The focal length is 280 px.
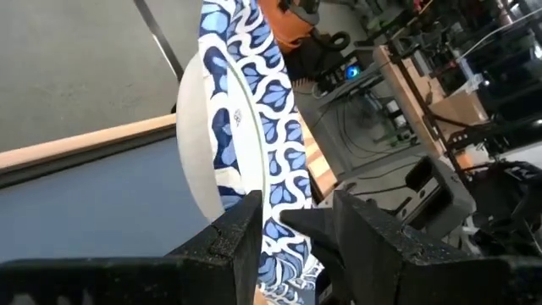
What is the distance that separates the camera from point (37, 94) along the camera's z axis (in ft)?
3.786

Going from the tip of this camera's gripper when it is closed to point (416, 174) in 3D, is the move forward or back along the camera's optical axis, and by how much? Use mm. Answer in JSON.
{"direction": "forward", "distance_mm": 108}

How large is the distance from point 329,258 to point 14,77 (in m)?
1.494

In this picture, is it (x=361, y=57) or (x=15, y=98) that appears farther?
(x=361, y=57)

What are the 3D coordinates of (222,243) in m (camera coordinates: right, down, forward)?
(-0.012, 0.021, 0.064)

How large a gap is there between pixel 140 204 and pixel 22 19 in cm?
139.5

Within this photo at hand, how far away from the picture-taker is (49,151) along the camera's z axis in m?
0.391

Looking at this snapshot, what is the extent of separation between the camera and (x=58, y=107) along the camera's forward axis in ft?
3.897

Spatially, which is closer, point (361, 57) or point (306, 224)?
point (306, 224)

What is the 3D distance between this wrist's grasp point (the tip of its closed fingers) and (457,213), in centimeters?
13.1

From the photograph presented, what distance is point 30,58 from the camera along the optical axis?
47.00 inches

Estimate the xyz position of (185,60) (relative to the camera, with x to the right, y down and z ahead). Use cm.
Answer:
(-57.0, -61.4, 176.4)

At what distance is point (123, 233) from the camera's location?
1.372ft

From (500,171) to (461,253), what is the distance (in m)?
0.498

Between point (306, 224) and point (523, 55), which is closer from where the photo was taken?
point (306, 224)

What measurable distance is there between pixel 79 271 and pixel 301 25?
259.5cm

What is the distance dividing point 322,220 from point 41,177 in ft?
1.287

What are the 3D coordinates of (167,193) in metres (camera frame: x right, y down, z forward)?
(-0.190, 0.068, 0.489)

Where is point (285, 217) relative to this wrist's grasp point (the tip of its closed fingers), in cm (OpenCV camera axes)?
(0.1, 3.4, 12.6)

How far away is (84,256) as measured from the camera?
0.375 metres

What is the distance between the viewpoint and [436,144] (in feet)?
5.590

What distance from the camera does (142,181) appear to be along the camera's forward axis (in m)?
0.469

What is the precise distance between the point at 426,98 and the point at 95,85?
2.084m

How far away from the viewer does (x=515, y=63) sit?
2868 millimetres

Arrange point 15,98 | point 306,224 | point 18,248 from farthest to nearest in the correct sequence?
point 15,98 > point 18,248 > point 306,224

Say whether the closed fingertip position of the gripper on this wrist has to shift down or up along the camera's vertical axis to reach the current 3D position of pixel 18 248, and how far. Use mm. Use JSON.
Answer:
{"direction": "down", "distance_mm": 95}

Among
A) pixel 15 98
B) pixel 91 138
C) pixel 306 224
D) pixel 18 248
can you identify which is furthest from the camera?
pixel 15 98
